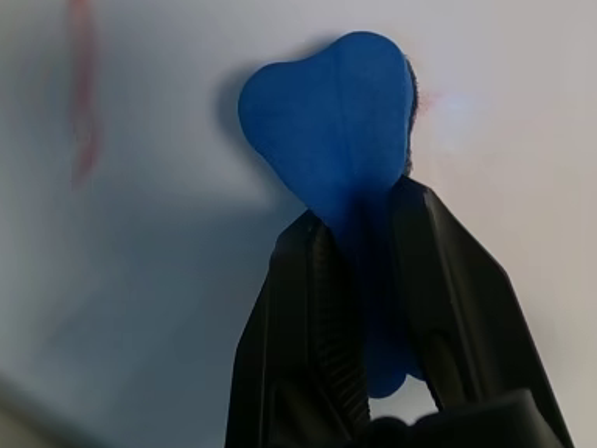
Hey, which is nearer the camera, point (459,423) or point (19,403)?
point (459,423)
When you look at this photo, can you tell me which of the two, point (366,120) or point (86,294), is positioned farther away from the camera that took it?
point (86,294)
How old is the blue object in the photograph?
The age of the blue object cannot be determined from the photograph.
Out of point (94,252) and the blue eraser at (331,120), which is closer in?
blue eraser at (331,120)
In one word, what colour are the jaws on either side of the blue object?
Black
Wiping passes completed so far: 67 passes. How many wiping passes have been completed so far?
A total of 67 passes have been completed so far.
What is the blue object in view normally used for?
Wiping away marker writing
